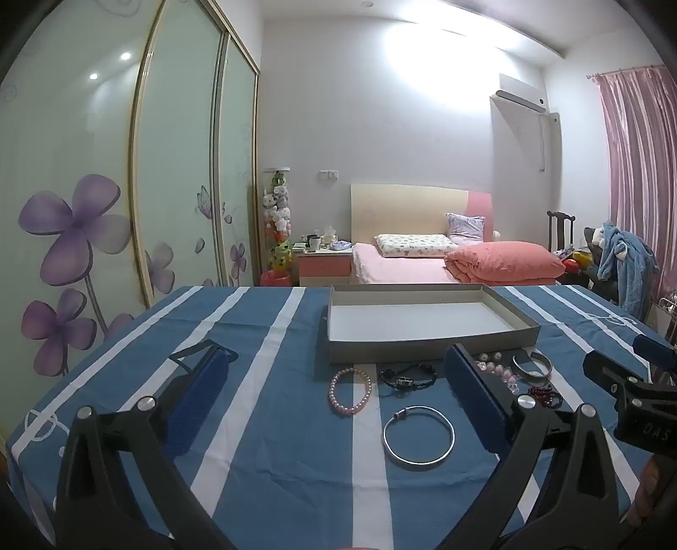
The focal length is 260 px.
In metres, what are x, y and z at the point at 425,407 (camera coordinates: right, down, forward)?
(0.091, 0.136, 0.234)

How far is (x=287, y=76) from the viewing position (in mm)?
1972

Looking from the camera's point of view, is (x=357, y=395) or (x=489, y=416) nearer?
(x=489, y=416)

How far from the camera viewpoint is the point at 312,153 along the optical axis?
2.22m

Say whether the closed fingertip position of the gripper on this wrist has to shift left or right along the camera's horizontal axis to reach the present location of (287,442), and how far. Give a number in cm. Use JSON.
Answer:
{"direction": "left", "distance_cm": 4.5}

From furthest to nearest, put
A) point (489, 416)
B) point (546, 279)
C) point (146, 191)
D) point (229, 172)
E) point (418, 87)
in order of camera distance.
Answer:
point (418, 87) → point (229, 172) → point (546, 279) → point (146, 191) → point (489, 416)

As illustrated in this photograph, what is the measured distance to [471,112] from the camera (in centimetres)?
207.8

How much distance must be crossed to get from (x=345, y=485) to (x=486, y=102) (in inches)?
127.39

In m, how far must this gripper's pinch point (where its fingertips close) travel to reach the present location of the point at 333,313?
0.32

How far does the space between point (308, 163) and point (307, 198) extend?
1.091ft

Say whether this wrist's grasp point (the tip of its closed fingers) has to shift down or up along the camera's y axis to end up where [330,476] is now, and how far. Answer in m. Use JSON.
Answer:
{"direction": "down", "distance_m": 0.126}

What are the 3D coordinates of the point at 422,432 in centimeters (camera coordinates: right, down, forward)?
(8.0, 14.8, 20.5)

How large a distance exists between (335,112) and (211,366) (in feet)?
8.41

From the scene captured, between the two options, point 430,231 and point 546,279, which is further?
point 430,231

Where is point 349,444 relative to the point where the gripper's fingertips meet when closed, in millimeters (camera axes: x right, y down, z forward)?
(11, 116, 68)

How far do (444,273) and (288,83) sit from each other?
2.25 m

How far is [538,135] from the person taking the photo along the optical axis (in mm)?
2099

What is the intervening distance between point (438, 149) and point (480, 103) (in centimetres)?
85.4

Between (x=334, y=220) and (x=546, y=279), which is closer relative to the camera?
(x=546, y=279)

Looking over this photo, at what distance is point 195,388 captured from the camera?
0.07 metres

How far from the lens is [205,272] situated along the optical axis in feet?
4.64

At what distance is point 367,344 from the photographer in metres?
0.30

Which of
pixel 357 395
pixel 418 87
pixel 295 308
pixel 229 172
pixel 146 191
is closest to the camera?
pixel 357 395

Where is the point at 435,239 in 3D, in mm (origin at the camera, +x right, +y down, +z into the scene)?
(849, -317, 2142)

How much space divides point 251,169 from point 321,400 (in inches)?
91.07

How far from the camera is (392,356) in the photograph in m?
0.31

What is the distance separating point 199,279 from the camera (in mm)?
1320
